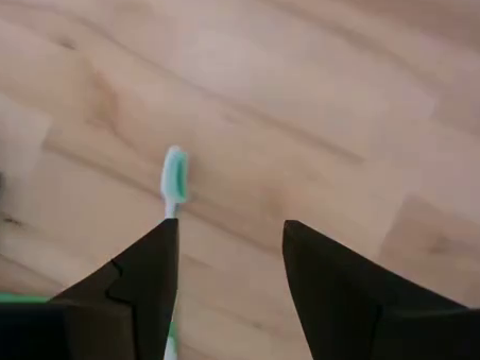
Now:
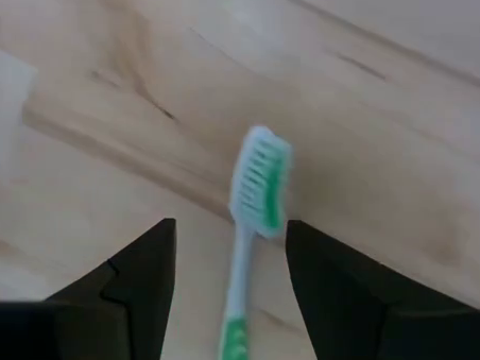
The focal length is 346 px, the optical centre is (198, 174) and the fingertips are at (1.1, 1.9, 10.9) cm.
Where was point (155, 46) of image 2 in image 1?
[121, 106]
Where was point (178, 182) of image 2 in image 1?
[135, 180]
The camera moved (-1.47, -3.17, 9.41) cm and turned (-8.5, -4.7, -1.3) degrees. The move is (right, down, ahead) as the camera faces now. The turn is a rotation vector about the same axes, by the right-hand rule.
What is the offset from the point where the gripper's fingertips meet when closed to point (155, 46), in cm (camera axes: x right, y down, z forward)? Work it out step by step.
Match in image 1: (121, 106)
Lens distortion: small
Without the rotation = (121, 106) rotated by (8.5, 4.7, 1.3) degrees = (150, 51)
Shift in x = 150 - 155 = -5 px, too small to triangulate
Depth: about 11.4 cm
Right of the camera = (x - centre x) * depth / focal length = (155 - 198) * 11.4 / 346 = -1.4 cm
Down from the camera = (y - centre y) * depth / focal length = (46 - 174) * 11.4 / 346 = -4.2 cm
Offset = (right, down, depth) - fingertips = (-1.4, -4.2, 11.4) - (1.1, 1.9, 10.9) = (-2.5, -6.1, 0.5) cm
Would the fingertips close on that exact spot? no
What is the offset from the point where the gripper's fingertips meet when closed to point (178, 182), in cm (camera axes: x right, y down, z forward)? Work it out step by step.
Match in image 1: (135, 180)
Lens distortion: small
Without the rotation = (135, 180) rotated by (8.5, 4.7, 1.3) degrees = (164, 127)
Shift in y = 127 - 182 = -55 px
Pixels from centre = 127 - 174 = -47 px
Depth = (focal length * move down - pixels from centre * move ahead) / shift = (346 * (-3.17) - (-47) * 9.41) / (-55) = (-1096.82 - (-442.27)) / (-55) = -654.55 / (-55) = 11.9 cm
Right of the camera = (x - centre x) * depth / focal length = (178 - 198) * 11.9 / 346 = -0.7 cm
Down from the camera = (y - centre y) * depth / focal length = (182 - 174) * 11.9 / 346 = 0.3 cm
Offset = (right, down, depth) - fingertips = (-0.7, 0.3, 11.9) - (1.1, 1.9, 10.9) = (-1.8, -1.6, 1.0) cm
Would the fingertips close on that exact spot? no
